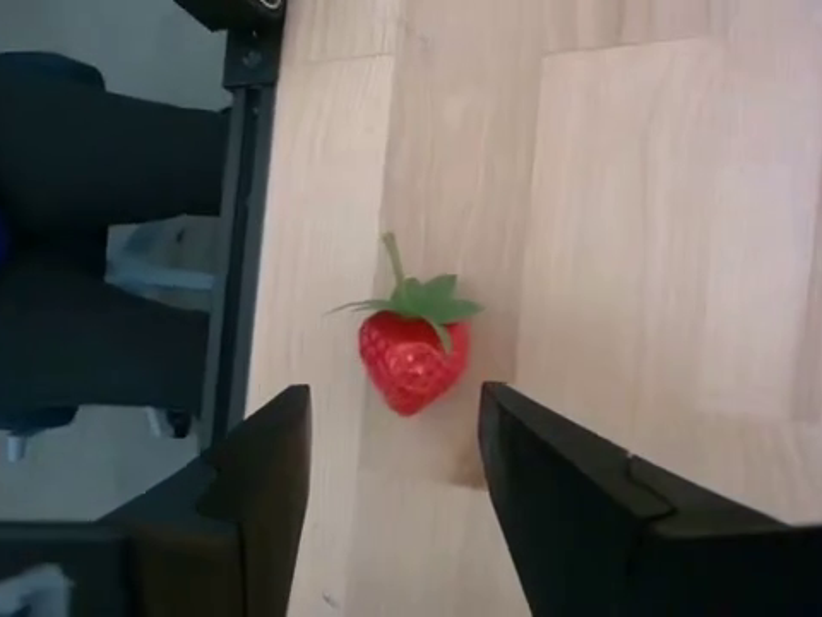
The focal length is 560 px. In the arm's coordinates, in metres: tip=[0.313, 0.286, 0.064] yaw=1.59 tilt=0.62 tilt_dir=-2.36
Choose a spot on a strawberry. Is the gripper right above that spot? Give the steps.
Strawberry: pixel (411, 357)
Spot straight below the gripper: (451, 391)
Error right in the picture ≈ -0.008 m
Error up in the picture ≈ 0.009 m
Picture right, in the arm's axes = (cos(yaw), sin(yaw)) = (cos(1.59), sin(1.59)) = (-0.019, 1.000)
Picture up, in the arm's axes = (-sin(yaw), cos(yaw)) = (-1.000, -0.019)
Move = error right × picture right + error up × picture up = -0.008 × (-0.019, 1.000) + 0.009 × (-1.000, -0.019) = (-0.009, -0.008) m
Target = tip + move = (0.313, 0.286) + (-0.009, -0.008) = (0.304, 0.278) m
Distance to move = √((-0.009)² + (-0.008)²) = 0.012 m
Lined up (within 0.02 m)? 0.012 < 0.02, so yes
